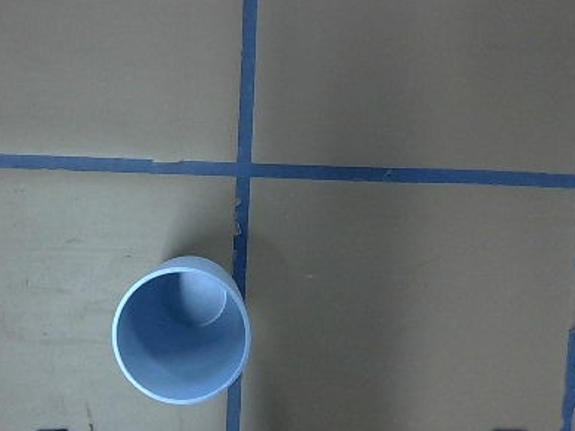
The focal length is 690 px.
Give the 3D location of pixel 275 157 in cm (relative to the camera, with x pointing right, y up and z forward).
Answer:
(-0.8, 4.1, 47.9)

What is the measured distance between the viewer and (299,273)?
49.0cm

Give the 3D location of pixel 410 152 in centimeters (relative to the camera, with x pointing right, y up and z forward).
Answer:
(8.4, 4.4, 48.5)

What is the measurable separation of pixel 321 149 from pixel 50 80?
194 millimetres

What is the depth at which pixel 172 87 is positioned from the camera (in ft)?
1.534

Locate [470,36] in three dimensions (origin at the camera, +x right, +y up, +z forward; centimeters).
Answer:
(12.4, 12.3, 47.9)

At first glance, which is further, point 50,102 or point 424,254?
point 424,254

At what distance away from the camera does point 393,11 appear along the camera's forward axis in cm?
47.3

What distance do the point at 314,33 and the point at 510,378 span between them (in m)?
0.282

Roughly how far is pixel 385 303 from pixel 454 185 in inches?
3.78

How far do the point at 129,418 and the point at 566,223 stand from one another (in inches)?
13.37

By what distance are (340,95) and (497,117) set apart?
0.357ft

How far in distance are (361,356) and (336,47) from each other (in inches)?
8.60

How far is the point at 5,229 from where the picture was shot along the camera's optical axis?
0.470 meters

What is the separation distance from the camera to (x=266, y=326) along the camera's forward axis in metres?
0.493

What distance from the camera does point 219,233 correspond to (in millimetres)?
482

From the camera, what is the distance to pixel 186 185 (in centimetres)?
47.6

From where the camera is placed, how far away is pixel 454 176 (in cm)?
49.0

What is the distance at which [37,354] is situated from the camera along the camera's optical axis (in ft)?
1.582
